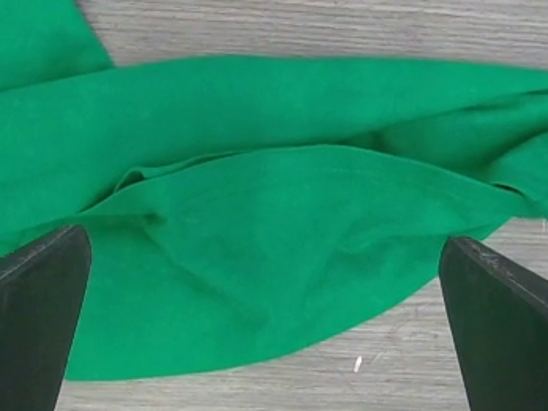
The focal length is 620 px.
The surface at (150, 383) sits 33 centimeters from the camera.
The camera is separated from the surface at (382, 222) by 31 centimeters.
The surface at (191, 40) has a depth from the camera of 31 centimeters.
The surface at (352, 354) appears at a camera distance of 33 centimeters.
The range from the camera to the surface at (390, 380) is 34 centimeters.
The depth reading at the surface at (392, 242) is 32 centimeters.
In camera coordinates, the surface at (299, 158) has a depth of 30 centimeters.
